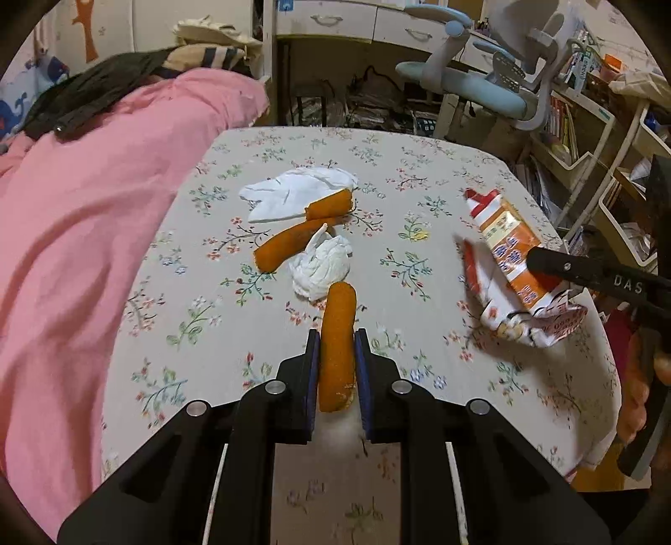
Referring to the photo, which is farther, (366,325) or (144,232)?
(144,232)

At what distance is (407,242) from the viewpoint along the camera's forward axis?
0.229 meters

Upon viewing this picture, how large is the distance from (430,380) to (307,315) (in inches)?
3.73

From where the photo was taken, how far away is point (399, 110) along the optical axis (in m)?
1.280

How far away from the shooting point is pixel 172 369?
0.452 feet

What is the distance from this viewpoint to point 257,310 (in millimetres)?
174

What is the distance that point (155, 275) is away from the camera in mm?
178

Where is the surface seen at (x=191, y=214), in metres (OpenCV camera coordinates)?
(-0.141, -0.058, 0.225)

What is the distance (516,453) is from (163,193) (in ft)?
1.106

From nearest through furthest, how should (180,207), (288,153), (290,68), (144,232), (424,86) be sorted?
1. (144,232)
2. (180,207)
3. (288,153)
4. (424,86)
5. (290,68)

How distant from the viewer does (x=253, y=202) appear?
243mm

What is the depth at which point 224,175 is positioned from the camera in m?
0.269

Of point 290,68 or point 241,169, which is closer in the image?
point 241,169

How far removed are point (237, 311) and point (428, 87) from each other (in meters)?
0.699

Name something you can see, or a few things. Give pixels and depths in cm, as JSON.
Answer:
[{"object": "crumpled tissue", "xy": [321, 266], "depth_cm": 18.6}, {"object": "orange peel strip", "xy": [338, 344], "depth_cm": 11.2}, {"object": "flat tissue", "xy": [294, 191], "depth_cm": 24.4}]

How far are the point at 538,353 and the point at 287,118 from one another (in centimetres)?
144.7

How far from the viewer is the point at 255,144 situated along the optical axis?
1.044 ft

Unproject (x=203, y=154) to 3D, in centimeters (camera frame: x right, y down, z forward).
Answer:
(-18.4, -16.7, 30.5)
